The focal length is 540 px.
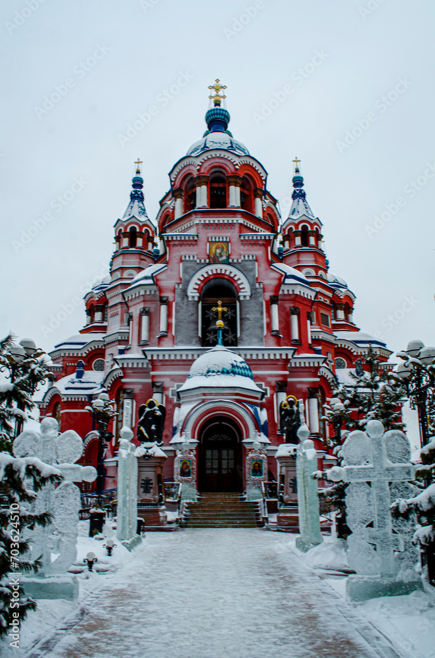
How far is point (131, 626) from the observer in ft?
17.4

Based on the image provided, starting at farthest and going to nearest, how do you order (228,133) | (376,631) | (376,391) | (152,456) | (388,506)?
1. (228,133)
2. (152,456)
3. (376,391)
4. (388,506)
5. (376,631)

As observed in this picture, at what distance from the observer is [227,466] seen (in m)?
18.4

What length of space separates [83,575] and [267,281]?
54.2 ft

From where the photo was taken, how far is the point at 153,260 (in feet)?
101

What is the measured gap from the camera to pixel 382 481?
601 cm

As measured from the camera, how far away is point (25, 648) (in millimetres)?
4453

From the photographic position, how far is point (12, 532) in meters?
4.38

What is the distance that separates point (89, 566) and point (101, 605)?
54.6 inches

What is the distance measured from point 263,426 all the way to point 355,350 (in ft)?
47.1

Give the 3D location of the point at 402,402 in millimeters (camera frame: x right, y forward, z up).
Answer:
(3701, 10883, -1466)

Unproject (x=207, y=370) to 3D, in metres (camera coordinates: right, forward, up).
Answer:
(-0.34, 18.41, -1.41)

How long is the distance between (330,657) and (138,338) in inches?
748

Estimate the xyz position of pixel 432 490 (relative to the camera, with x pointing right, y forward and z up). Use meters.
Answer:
(1.90, 4.80, -1.42)

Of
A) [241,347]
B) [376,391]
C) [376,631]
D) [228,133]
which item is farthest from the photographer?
[228,133]

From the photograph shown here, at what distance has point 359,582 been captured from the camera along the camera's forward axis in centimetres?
575

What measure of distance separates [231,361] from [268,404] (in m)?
2.89

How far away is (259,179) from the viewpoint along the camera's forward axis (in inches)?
990

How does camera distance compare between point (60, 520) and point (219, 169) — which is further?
point (219, 169)

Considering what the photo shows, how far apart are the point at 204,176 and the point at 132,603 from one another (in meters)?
20.1

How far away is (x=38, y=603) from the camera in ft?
18.0

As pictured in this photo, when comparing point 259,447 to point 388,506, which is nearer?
point 388,506

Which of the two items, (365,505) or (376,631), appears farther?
(365,505)
